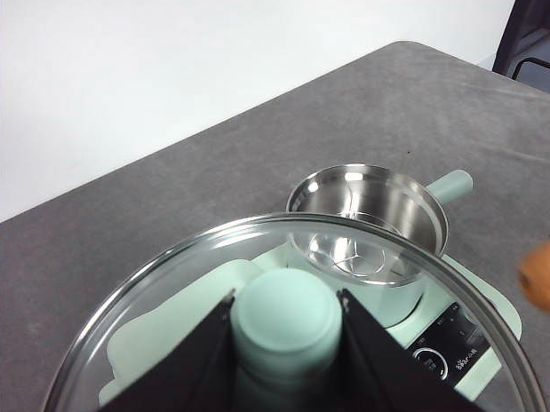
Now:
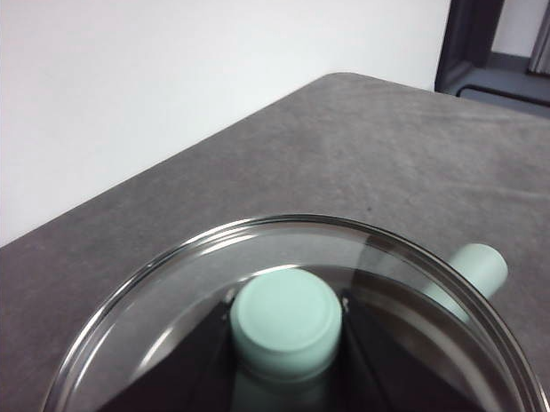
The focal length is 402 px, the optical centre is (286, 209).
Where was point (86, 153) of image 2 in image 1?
[223, 90]
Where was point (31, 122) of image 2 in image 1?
[197, 67]
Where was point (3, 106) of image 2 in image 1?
[185, 55]
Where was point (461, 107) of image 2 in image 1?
[500, 84]
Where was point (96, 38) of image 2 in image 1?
[242, 13]
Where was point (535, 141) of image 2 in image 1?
[549, 118]
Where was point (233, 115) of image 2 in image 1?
[317, 71]
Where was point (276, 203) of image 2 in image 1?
[344, 140]
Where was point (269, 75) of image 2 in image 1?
[349, 41]
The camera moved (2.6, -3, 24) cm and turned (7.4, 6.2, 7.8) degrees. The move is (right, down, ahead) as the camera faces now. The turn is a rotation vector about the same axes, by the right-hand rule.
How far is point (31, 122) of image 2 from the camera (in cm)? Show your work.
Match in image 1: (197, 67)
Lens distortion: small
Without the rotation = (197, 67) rotated by (-7.4, -6.2, -7.8) degrees = (139, 136)
Shift in x = 139 − 31 = 108 px
Pixels from centre = 139 − 286 = -147 px
Depth = (focal length × move right − pixels from centre × move ahead) / shift = (402 × 2.6 − (-147) × 24) / 108 = (1045.2 − (-3528)) / 108 = 4573.2 / 108 = 42.3 cm
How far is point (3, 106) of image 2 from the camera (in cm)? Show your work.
Match in image 1: (185, 55)
Lens distortion: small
Without the rotation = (185, 55) rotated by (-7.4, -6.2, -7.8) degrees = (125, 125)
Shift in x = 125 − 3 = 122 px
Pixels from centre = 125 − 286 = -161 px
Depth = (focal length × move right − pixels from centre × move ahead) / shift = (402 × 2.6 − (-161) × 24) / 122 = (1045.2 − (-3864)) / 122 = 4909.2 / 122 = 40.2 cm
